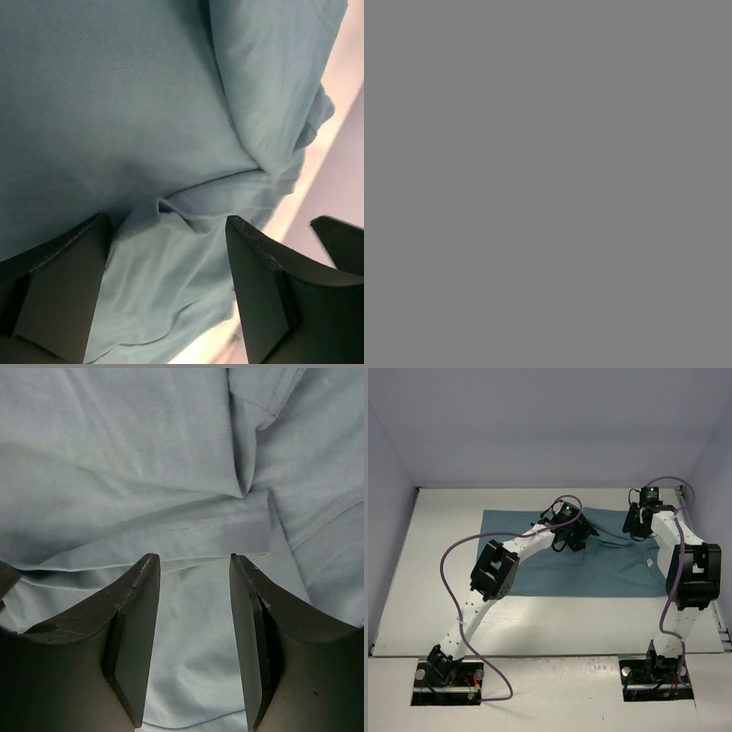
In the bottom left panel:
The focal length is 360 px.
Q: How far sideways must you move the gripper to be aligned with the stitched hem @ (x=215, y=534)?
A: 1.2 centimetres right.
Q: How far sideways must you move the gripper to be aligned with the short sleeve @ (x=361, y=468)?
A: 8.8 centimetres right.
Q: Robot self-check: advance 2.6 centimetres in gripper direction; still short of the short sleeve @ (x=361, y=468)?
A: Yes.
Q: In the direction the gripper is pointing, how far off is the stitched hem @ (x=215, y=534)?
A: 4.7 centimetres.
